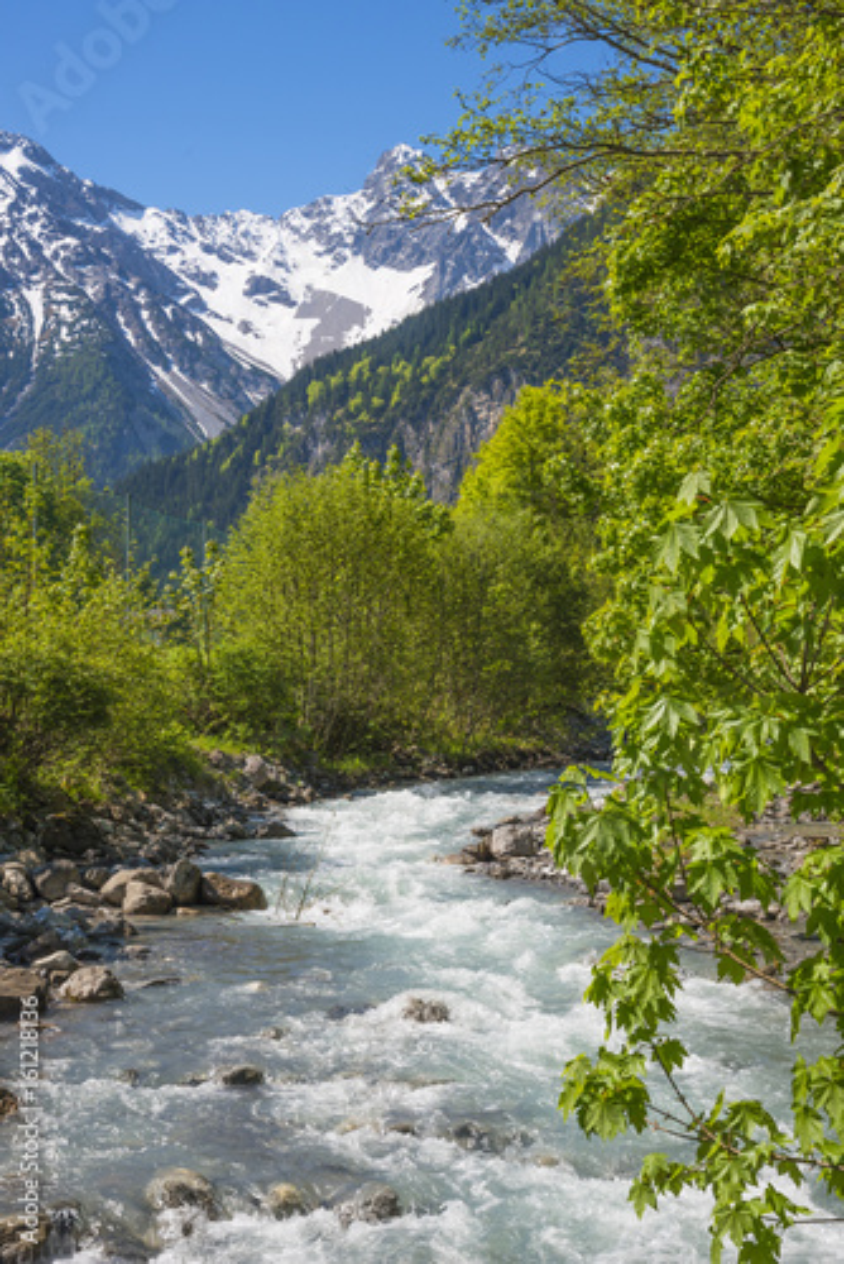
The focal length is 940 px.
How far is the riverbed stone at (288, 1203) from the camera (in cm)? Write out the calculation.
Edges: (265, 1201), (309, 1201)
Actual size ≈ 28.1 cm
Size in the image = 309 - 265 = 44 px
Depth = focal length · actual size / size in the image = 940 · 28.1 / 44 = 600.3 cm
